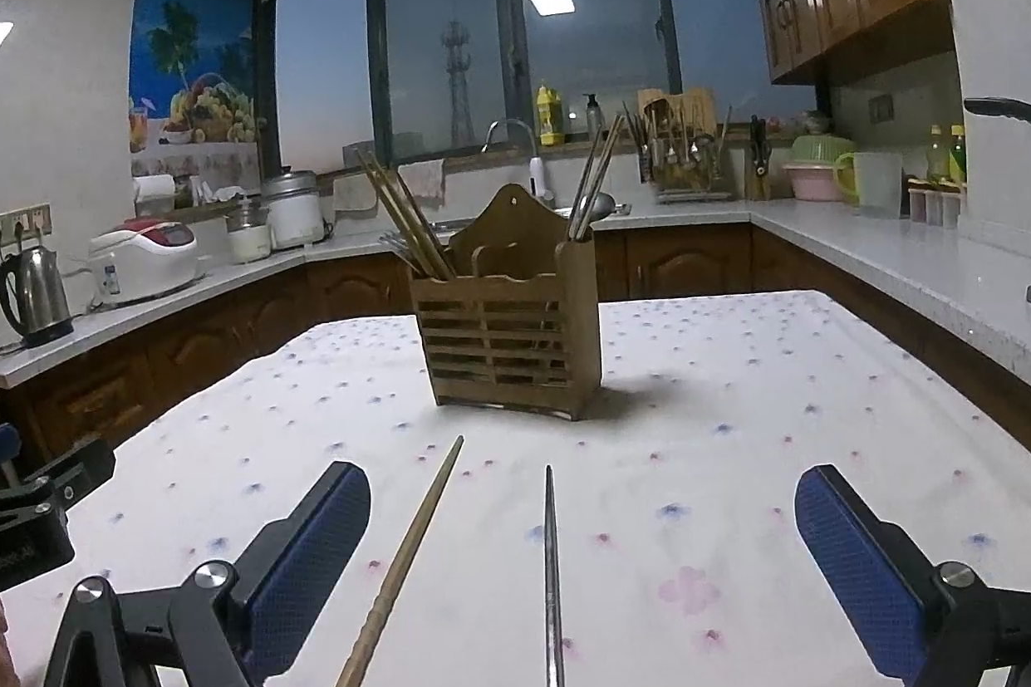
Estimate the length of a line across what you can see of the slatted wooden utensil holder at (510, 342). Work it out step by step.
Actual size ≈ 15.3 cm
Edge pixels: (424, 351), (598, 322)
Apparent size = √((598 - 424)² + (351 - 322)²) = 176 px
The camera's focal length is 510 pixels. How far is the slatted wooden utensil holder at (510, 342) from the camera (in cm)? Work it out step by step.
Distance = focal length × actual size / apparent size = 510 × 15.3 / 176 = 44.3 cm
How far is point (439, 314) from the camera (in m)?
0.417
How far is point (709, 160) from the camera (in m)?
1.649
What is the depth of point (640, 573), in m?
0.227
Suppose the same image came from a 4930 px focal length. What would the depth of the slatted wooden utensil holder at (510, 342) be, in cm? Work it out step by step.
Distance = focal length × actual size / apparent size = 4930 × 15.3 / 176 = 428.6 cm
